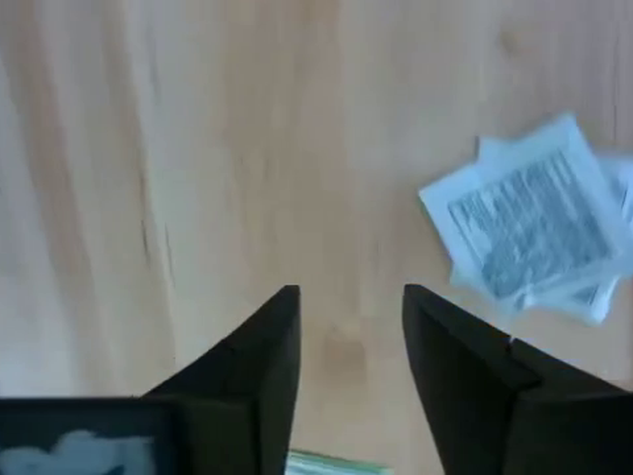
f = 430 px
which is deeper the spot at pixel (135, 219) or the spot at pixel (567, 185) The spot at pixel (135, 219)
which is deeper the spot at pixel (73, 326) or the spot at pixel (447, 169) The spot at pixel (73, 326)
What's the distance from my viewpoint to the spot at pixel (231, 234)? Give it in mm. 172 mm
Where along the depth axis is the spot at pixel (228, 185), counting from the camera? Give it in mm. 169 mm
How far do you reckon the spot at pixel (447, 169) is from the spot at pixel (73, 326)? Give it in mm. 194 mm
